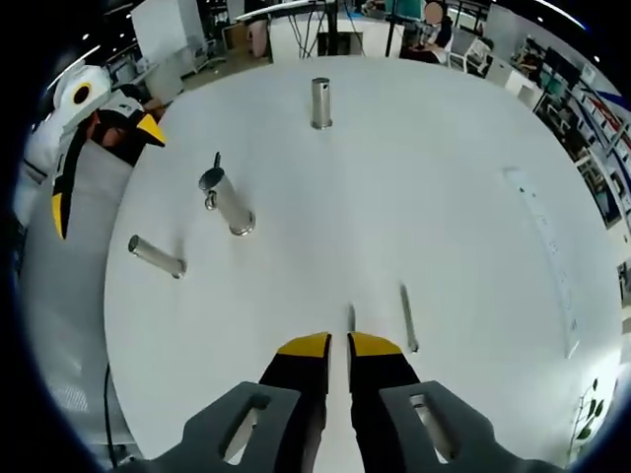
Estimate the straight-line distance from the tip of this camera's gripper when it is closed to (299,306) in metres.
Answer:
0.035

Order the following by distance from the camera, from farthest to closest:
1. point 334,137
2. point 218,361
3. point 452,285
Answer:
point 334,137, point 452,285, point 218,361

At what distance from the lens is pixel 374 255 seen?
0.161 meters

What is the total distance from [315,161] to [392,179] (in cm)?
8.0

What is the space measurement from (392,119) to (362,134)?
0.062m

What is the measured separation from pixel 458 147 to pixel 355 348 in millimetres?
273

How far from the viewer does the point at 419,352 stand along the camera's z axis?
12.8 cm

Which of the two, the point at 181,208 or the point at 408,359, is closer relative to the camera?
the point at 408,359

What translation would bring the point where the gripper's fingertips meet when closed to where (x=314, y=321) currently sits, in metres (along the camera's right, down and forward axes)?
(-0.014, -0.005, 0.015)

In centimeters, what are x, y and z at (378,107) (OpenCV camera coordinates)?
(7.2, -19.1, 25.1)

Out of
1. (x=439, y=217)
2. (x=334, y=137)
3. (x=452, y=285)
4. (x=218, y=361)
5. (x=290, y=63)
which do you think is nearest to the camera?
(x=218, y=361)

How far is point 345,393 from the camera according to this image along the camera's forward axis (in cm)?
11.8

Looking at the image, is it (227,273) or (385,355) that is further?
(227,273)

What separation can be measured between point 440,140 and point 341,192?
6.51 inches

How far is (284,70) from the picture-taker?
0.329 meters

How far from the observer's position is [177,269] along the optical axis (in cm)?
15.0

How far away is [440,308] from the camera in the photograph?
0.141 m

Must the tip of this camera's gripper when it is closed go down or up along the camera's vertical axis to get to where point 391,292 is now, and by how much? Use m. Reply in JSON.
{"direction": "up", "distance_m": 0.024}

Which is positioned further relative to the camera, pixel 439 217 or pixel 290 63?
pixel 290 63

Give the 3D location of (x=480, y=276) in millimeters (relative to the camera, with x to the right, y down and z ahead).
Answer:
(138, 32, 150)

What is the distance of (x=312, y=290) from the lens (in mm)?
150

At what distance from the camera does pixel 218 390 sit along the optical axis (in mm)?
115

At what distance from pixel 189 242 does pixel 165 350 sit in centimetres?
10.6

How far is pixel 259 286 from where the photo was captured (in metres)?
0.152

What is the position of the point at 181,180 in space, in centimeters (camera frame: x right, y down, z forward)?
(-17.7, -7.3, 20.2)

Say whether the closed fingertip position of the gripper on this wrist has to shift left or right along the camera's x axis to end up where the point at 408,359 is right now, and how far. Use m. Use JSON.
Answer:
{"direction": "right", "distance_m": 0.055}

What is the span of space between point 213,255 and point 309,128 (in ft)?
0.589
